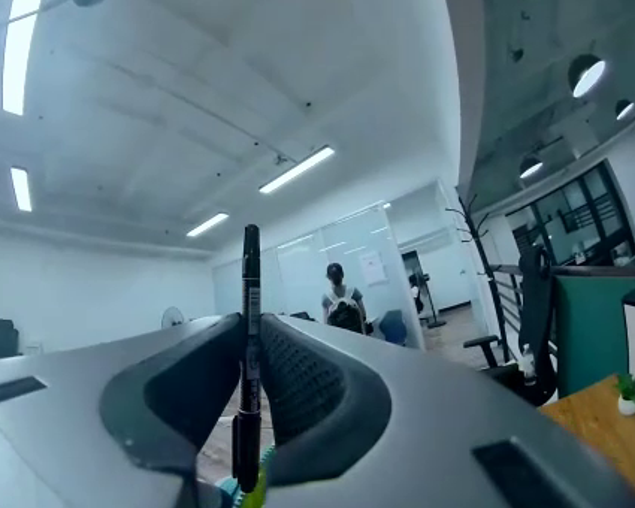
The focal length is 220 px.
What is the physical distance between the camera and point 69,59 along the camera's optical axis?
0.896m

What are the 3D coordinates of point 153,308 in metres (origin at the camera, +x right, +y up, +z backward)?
(-3.662, -1.441, -4.346)

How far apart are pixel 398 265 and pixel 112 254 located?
224.12 inches

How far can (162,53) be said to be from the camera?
4.853 feet

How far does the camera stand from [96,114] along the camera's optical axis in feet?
5.633

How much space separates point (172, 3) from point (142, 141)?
2.186 metres

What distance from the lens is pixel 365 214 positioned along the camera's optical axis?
390.5 centimetres

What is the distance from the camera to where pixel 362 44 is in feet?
7.198

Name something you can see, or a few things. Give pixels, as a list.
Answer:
- pen [248,321]

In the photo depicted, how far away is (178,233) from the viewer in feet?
16.814

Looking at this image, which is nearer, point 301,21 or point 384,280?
point 301,21

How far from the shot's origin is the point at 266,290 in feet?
15.941

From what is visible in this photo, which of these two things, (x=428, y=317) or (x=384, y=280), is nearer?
(x=384, y=280)

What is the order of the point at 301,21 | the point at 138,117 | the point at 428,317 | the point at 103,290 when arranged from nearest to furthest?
the point at 301,21 < the point at 138,117 < the point at 103,290 < the point at 428,317

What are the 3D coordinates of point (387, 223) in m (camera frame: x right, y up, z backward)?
(1.142, 0.467, -3.711)

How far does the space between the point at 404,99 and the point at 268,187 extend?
266.8 cm

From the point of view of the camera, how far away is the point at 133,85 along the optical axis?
1.669 metres

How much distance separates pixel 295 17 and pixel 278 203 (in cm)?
360.7
